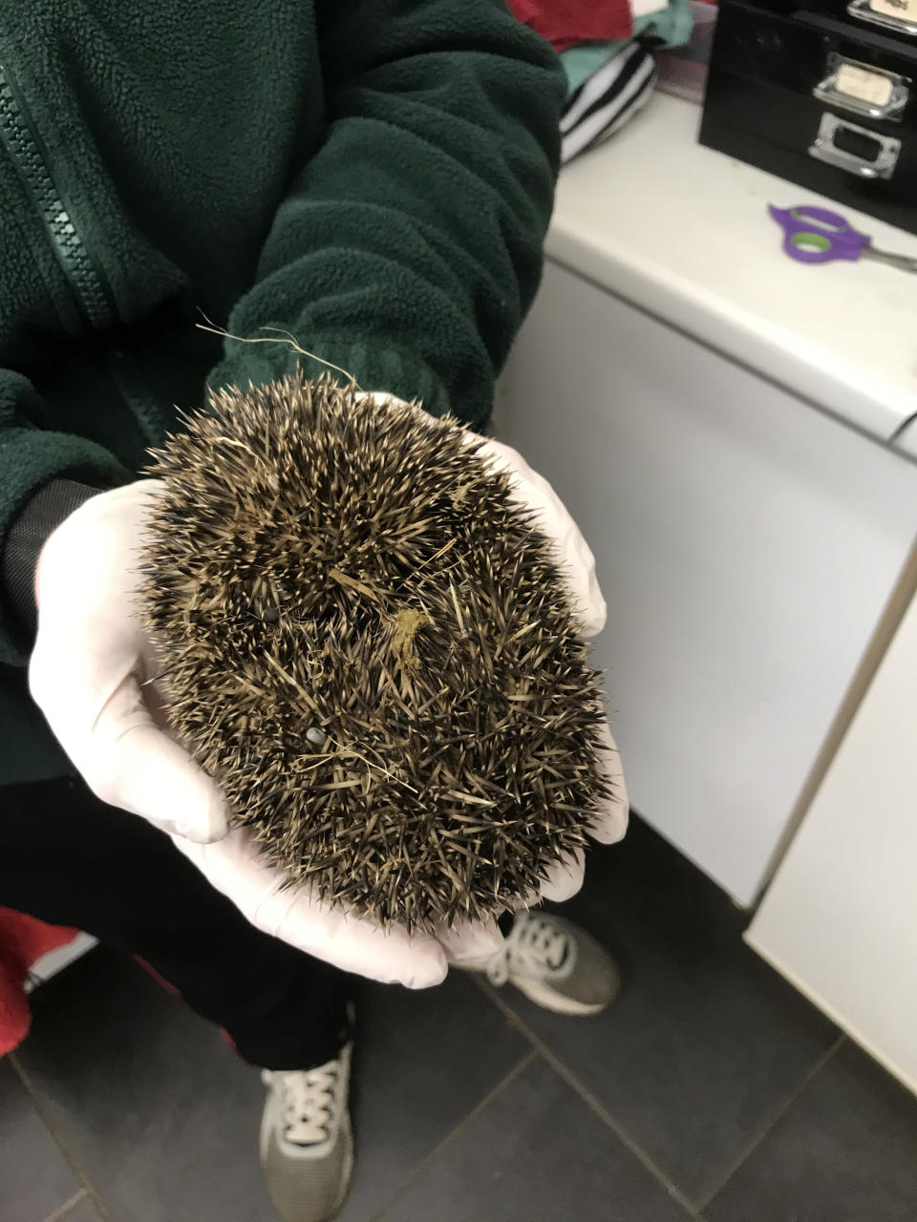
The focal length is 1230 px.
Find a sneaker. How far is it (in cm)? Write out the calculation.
Location: (555, 964)
Edges: (504, 942), (616, 991)
Span in pixels = √((616 - 504)² + (991 - 942)²) = 122 px
Actual span ≈ 10.9 cm
Distance = focal length · actual span / span in pixels = 1230 · 10.9 / 122 = 109.9 cm
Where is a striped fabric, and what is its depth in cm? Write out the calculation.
Location: (607, 100)
Edges: (560, 158), (649, 52)
Span in pixels = √((649 - 560)² + (158 - 52)²) = 138 px
Actual span ≈ 9.4 cm
Distance = focal length · actual span / span in pixels = 1230 · 9.4 / 138 = 83.8 cm
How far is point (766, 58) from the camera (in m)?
0.788
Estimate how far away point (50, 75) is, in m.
0.587
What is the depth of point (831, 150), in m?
0.790
